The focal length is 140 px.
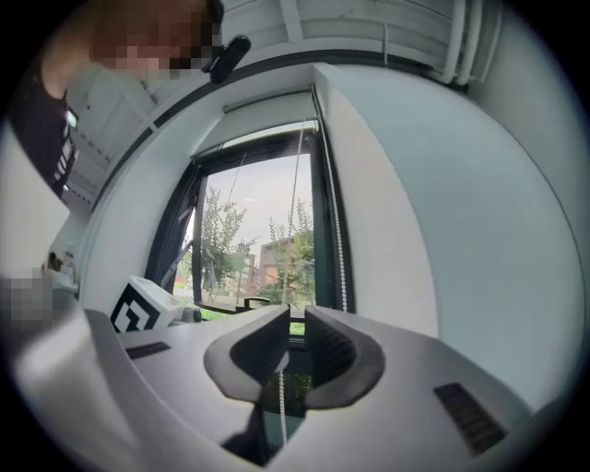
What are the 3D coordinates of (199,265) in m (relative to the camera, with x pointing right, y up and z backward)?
(-0.522, -0.150, -0.645)

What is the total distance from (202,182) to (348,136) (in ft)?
2.757

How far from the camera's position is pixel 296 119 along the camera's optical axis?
562 millimetres

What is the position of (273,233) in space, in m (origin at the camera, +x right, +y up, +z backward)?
(-0.103, 0.014, -0.589)

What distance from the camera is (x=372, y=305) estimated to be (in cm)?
15.3

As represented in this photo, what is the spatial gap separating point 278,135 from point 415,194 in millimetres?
683

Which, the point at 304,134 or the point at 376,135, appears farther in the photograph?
the point at 304,134

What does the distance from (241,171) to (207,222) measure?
328mm

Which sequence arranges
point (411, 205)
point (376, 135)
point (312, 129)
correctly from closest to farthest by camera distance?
point (411, 205), point (376, 135), point (312, 129)

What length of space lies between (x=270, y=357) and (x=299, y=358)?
27.1 cm

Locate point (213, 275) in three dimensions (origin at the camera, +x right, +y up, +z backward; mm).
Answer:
(-416, -189, -615)

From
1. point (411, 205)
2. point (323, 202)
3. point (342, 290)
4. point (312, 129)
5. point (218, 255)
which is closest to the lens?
point (411, 205)

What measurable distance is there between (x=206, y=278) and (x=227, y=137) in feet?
2.482

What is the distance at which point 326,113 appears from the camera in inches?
16.58

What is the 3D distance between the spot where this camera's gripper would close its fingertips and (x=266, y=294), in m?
0.491

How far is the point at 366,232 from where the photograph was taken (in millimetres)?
176

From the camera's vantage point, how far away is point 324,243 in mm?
339

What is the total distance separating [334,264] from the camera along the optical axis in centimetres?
29.7

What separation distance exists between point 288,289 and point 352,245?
35.8 cm

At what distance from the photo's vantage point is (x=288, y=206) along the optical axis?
0.595 metres

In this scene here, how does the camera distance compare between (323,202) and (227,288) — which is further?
(227,288)

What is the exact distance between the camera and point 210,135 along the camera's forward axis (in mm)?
698

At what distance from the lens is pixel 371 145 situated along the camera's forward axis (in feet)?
0.379

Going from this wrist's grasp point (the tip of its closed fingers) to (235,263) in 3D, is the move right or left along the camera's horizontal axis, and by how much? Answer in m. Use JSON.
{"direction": "left", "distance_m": 0.277}

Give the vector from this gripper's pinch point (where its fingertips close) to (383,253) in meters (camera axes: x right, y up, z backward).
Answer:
(0.091, 0.037, -0.017)

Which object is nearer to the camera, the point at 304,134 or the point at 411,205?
the point at 411,205

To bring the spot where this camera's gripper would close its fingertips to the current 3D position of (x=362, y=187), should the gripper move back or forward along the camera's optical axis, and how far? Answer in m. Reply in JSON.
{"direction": "forward", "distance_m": 0.066}
